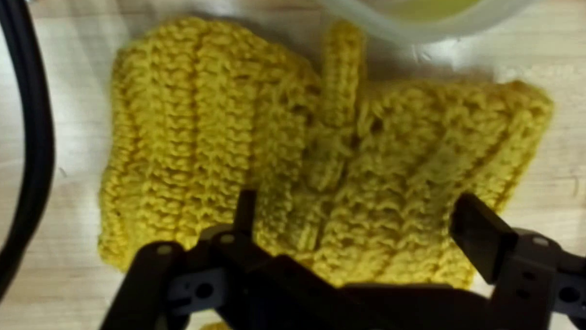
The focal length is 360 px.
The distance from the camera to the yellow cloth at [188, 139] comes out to 153 mm.
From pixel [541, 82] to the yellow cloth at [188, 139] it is 165 mm.
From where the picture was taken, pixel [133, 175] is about 158 mm away.
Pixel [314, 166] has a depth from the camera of 148 mm.
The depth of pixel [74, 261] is 203 mm.
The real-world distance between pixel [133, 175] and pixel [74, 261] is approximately 87 mm.
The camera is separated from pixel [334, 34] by 139 mm.
